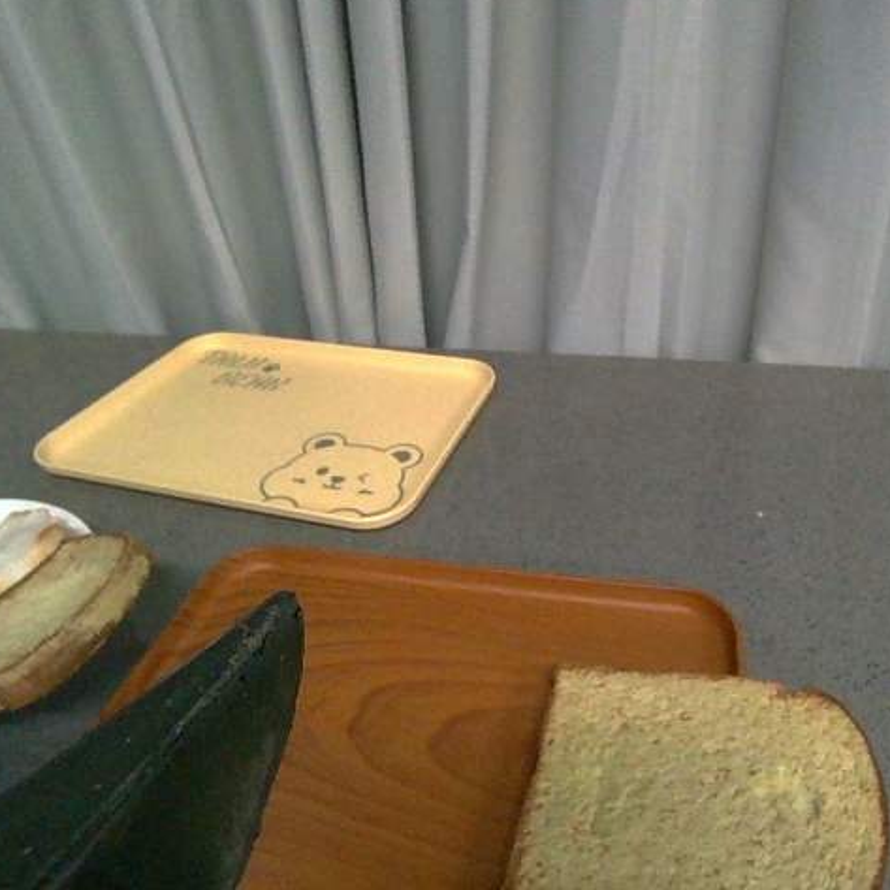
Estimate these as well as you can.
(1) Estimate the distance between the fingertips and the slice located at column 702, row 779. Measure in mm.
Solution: ~252 mm
